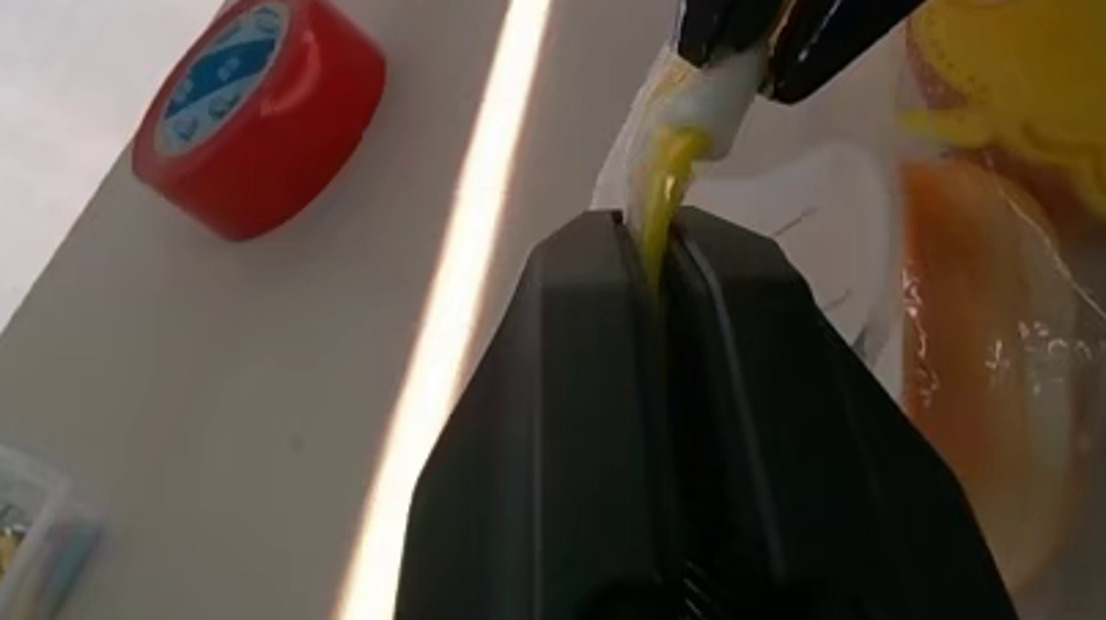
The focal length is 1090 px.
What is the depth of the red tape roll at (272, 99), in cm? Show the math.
Real span ~ 10.4 cm
Opposite edges: (182, 207), (343, 17)
Apparent span = sqrt((343 - 182)**2 + (207 - 17)**2) = 249 px
Distance from the camera = focal length * real span / apparent span = 1090 * 10.4 / 249 = 45.5 cm
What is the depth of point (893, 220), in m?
0.223
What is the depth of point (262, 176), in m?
0.440
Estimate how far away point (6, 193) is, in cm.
79.0
